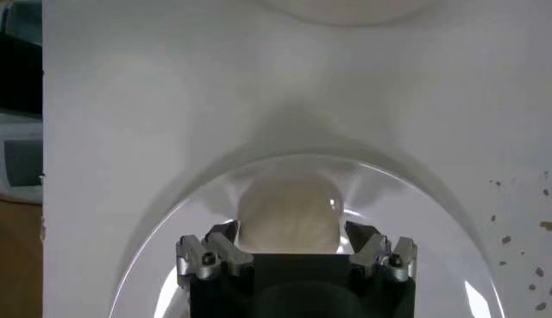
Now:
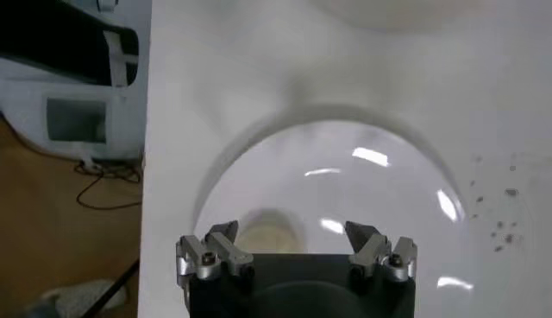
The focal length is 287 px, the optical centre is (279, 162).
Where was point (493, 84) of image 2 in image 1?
[505, 84]
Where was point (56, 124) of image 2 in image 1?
[17, 168]
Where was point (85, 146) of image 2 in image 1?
hidden
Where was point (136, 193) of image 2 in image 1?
hidden
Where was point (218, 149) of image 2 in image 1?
[147, 207]
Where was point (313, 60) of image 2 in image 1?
[263, 77]
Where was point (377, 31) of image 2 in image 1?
[344, 31]
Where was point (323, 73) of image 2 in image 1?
[278, 93]
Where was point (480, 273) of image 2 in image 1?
out of view
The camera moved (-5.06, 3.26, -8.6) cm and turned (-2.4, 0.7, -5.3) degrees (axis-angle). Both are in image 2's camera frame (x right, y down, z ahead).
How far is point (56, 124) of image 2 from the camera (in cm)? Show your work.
In image 1: (17, 168)
Lens distortion: small
Without the rotation = (17, 168) rotated by (2.4, -0.7, 5.3) degrees = (11, 131)
Shift in x = 11 − 56 = -45 px
Pixels from centre = 11 − 279 = -268 px
Depth = (focal length × move right − pixels from centre × move ahead) ÷ shift = (287 × (-5.06) − (-268) × (-8.6)) ÷ (-45) = (-1452.22 − 2304.8) ÷ (-45) = -3757.02 ÷ (-45) = 83.5 cm
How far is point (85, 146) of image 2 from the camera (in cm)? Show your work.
In image 1: hidden, so can't triangulate
Depth by eye ≈ 84.5 cm
